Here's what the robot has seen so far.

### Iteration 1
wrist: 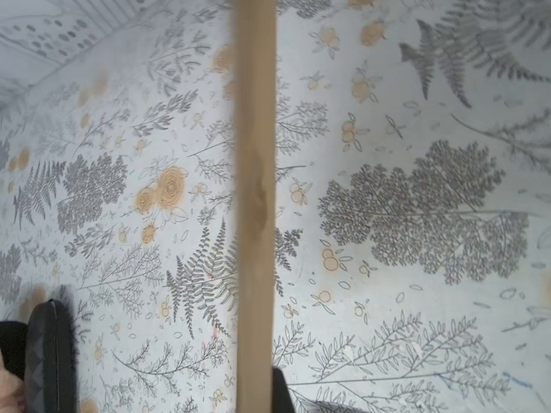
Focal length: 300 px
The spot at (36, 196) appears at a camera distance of 459 millimetres.

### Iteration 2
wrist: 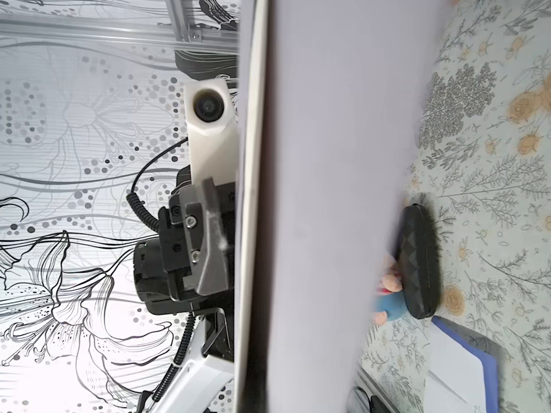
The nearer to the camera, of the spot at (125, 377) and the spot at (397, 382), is the spot at (397, 382).

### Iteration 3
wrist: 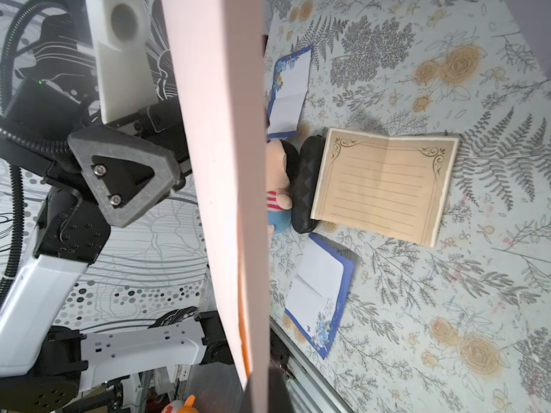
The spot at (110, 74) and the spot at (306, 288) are 442 millimetres apart.
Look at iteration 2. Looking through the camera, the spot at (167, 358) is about 757 millimetres away.
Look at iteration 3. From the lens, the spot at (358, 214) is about 460 millimetres away.
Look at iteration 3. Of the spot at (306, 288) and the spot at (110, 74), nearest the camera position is the spot at (110, 74).
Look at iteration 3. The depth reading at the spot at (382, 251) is 437 millimetres.
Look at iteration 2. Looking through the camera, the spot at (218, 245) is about 152 millimetres away.
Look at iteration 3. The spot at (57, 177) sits 274 millimetres from the camera.
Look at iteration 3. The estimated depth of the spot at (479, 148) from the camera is 350 millimetres.
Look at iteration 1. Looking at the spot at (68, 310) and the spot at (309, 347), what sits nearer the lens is the spot at (309, 347).
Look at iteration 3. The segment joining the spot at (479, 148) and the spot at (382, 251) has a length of 168 millimetres.
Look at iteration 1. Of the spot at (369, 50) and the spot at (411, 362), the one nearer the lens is the spot at (411, 362).
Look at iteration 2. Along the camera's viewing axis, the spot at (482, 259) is 382 millimetres out.
